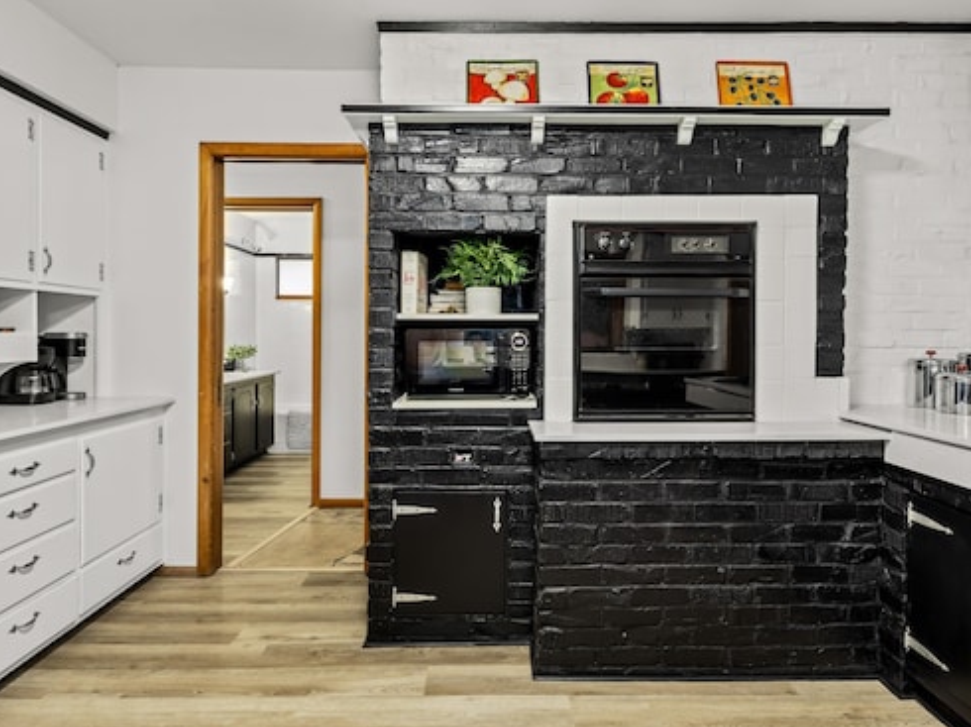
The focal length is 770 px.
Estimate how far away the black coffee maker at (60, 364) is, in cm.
372.1
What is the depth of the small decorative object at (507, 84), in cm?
329.5
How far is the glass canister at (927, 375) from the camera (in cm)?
324.6
